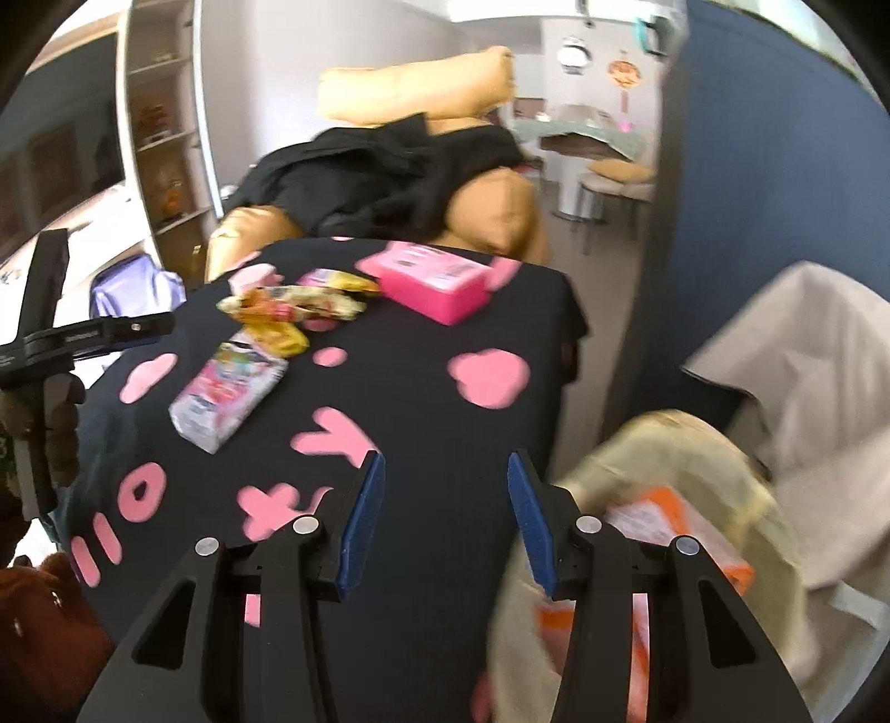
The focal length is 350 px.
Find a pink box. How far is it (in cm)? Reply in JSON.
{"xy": [440, 285], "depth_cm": 33.6}
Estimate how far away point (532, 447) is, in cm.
24.6
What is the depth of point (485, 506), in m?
0.209
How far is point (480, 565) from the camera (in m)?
0.179
